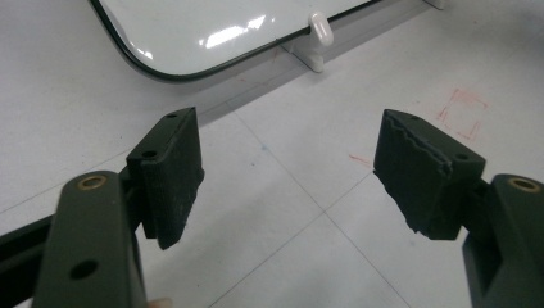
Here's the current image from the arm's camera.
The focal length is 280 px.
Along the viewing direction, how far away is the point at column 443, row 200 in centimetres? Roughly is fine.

8 centimetres.

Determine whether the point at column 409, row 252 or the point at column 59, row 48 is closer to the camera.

The point at column 409, row 252.

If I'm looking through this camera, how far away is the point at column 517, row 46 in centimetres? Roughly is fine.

25 centimetres.

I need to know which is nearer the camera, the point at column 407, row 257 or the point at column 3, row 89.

The point at column 407, row 257.

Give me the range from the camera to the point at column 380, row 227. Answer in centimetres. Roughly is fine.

14 centimetres.

